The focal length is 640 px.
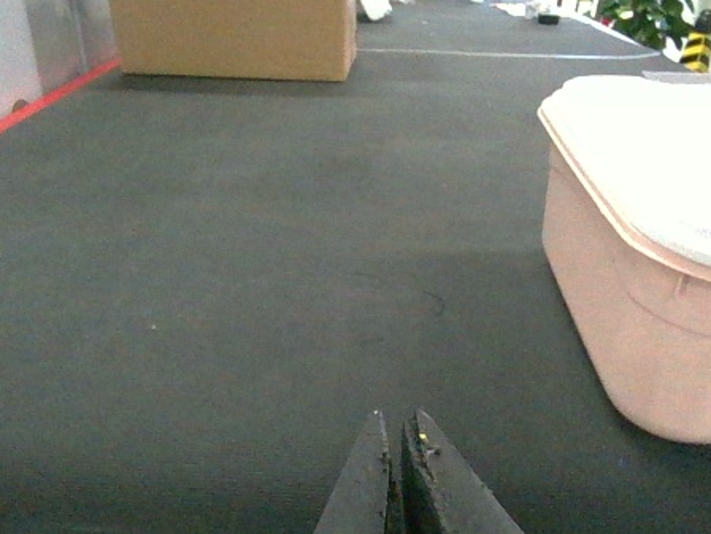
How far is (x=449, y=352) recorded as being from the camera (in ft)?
1.612

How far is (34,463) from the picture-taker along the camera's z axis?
39.4 cm

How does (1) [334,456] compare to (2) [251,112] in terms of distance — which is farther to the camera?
(2) [251,112]

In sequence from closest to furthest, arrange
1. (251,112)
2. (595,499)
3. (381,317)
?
(595,499) < (381,317) < (251,112)

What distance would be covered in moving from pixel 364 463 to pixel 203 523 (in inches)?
13.52

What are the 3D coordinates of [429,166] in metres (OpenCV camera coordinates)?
(0.097, -0.134, 0.861)

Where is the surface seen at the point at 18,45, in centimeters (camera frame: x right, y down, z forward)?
(-57.8, -38.0, 109.3)

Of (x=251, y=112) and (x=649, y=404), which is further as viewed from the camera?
(x=251, y=112)

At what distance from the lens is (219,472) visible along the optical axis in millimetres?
393

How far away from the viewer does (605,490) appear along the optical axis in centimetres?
38.7

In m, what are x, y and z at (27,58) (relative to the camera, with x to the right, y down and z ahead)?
(-0.577, -0.368, 1.122)

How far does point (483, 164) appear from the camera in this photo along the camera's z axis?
872 millimetres

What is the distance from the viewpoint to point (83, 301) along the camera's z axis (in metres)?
0.547

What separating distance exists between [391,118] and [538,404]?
0.712 m

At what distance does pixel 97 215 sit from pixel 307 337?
0.339m

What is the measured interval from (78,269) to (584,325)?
448 millimetres

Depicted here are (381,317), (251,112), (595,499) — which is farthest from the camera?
(251,112)

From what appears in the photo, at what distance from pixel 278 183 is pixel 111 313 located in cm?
32.2

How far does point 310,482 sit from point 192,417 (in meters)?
0.094

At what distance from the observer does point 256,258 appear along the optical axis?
0.620m

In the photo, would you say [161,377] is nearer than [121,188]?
Yes

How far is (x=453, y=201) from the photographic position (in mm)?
759

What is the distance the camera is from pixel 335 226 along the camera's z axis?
0.688 metres
